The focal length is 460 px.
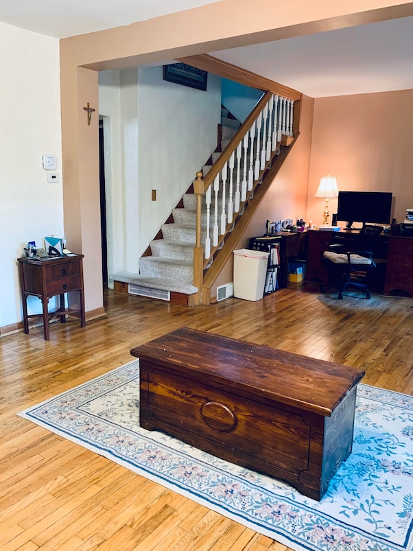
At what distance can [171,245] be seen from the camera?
18.7 ft

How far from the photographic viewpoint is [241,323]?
448 centimetres

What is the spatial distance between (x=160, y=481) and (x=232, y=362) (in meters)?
0.64

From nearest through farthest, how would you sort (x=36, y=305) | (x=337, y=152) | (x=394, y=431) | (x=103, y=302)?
(x=394, y=431), (x=36, y=305), (x=103, y=302), (x=337, y=152)

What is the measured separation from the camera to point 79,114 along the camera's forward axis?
4.13m

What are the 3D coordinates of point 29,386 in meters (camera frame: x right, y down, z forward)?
(-1.17, 0.74, 3.07)

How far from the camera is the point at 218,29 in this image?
306cm

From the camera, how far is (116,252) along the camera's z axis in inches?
225

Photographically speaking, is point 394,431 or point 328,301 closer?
point 394,431

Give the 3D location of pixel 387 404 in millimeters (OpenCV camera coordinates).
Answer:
(1142, 815, 2908)

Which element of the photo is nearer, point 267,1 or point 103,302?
point 267,1

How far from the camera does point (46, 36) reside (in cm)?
398

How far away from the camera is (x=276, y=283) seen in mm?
5925

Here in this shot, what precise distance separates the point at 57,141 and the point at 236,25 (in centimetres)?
203

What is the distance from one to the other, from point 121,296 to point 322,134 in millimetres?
3869

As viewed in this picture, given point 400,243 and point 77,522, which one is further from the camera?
point 400,243

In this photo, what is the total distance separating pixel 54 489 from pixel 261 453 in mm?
949

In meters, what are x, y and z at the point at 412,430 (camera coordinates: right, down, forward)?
(1.17, 0.88, 2.61)

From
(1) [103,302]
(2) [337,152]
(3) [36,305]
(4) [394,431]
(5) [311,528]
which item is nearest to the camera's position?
(5) [311,528]

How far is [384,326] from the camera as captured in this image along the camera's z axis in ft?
14.7

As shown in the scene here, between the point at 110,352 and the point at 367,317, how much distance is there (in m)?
2.68

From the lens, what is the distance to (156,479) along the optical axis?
2144 mm

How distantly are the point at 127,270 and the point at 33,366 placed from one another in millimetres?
2493
